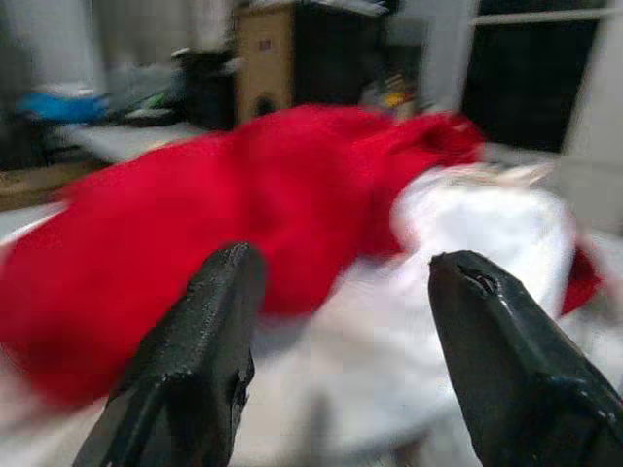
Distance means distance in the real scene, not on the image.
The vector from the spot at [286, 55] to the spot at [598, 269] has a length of 84 centimetres.
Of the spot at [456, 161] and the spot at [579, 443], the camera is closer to the spot at [579, 443].
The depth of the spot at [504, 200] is 27 centimetres.
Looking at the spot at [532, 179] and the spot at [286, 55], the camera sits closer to the spot at [532, 179].
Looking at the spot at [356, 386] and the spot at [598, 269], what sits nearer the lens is the spot at [356, 386].
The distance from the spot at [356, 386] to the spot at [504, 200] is 17 centimetres.
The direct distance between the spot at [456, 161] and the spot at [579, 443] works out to 29 centimetres.
